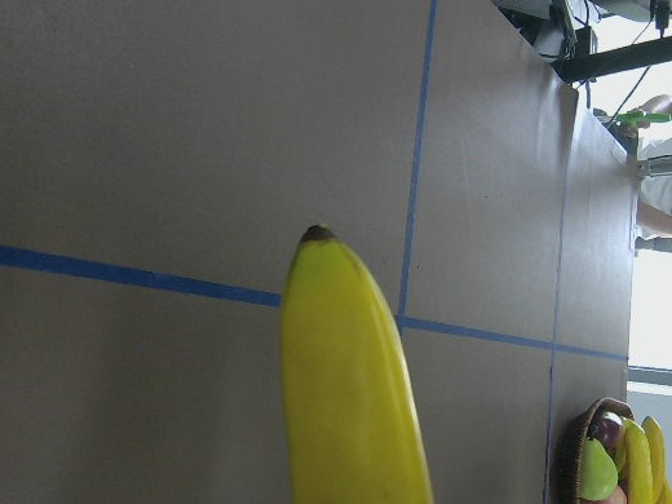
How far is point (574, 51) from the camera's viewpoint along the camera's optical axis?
113.0cm

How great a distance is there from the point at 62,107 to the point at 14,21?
0.047 metres

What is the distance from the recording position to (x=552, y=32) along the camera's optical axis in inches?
41.05

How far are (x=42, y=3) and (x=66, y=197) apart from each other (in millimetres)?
104

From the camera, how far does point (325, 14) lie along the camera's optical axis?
504 mm

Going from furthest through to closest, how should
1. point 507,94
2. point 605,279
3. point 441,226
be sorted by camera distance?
point 605,279
point 507,94
point 441,226

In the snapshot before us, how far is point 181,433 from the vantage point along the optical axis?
1.291 feet

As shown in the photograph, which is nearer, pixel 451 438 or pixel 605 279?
pixel 451 438

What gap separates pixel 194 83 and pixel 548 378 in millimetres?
681

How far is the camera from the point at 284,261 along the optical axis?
0.467 meters

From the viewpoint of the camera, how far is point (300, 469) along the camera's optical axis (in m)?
0.156

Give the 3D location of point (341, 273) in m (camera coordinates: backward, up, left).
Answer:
(-0.170, -0.006, -0.002)

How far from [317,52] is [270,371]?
0.260 metres

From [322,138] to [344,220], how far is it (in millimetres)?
71

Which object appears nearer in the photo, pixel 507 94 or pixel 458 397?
pixel 458 397

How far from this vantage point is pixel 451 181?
0.658 meters

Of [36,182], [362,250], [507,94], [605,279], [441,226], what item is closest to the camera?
[36,182]

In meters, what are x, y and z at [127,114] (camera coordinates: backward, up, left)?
(-0.369, 0.083, 0.125)

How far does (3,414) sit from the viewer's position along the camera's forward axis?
0.313 metres

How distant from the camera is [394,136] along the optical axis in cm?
57.7

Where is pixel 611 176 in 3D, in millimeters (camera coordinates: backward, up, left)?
(-1095, 140, -509)

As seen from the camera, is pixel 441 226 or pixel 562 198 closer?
pixel 441 226

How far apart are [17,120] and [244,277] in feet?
0.575
